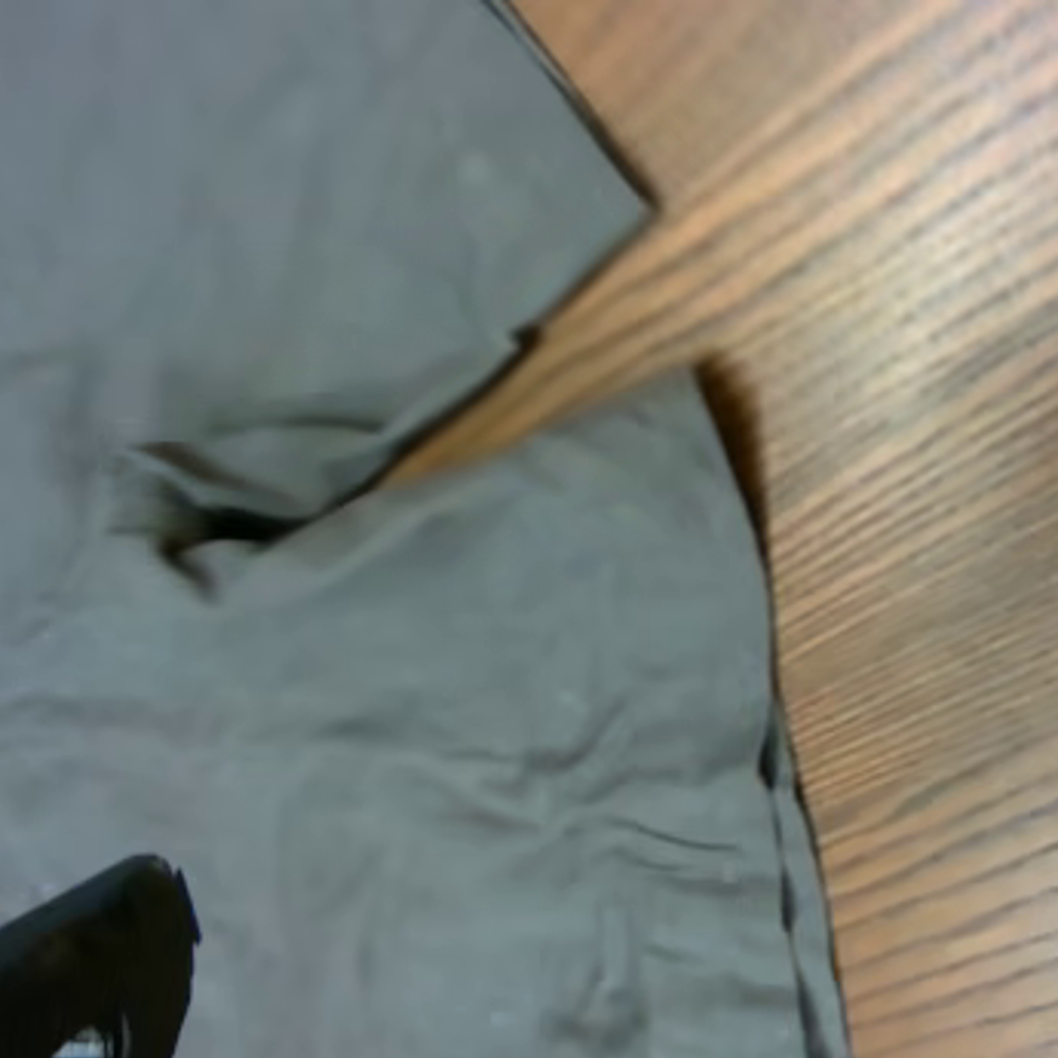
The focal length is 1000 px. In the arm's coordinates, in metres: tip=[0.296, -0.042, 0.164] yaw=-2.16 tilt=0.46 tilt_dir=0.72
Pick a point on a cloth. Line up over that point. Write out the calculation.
Cloth: pixel (124, 246)
Going straight down, the gripper lands at: (940, 492)
Error right in the picture ≈ -0.285 m
Error up in the picture ≈ 0.055 m
Picture right, in the arm's axes = (cos(yaw), sin(yaw)) = (cos(-2.16), sin(-2.16)) = (-0.556, -0.831)
Picture up, in the arm's axes = (-sin(yaw), cos(yaw)) = (0.831, -0.556)
Move = error right × picture right + error up × picture up = -0.285 × (-0.556, -0.831) + 0.055 × (0.831, -0.556) = (0.204, 0.206) m
New position = tip + move = (0.296, -0.042) + (0.204, 0.206) = (0.500, 0.164) m
Distance to move = √(0.204² + 0.206²) = 0.290 m
Already lined up (within 0.02 m)? 0.290 ≥ 0.02, so no
